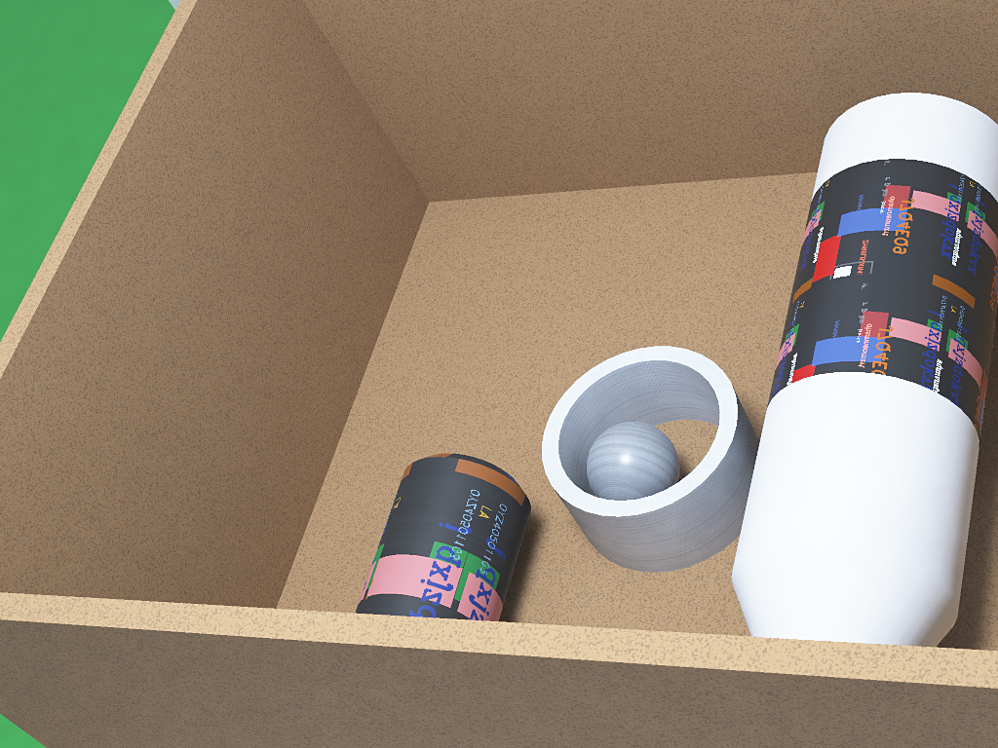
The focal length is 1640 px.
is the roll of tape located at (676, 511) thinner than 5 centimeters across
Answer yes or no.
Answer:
no
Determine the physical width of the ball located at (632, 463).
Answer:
around 4.1 centimeters
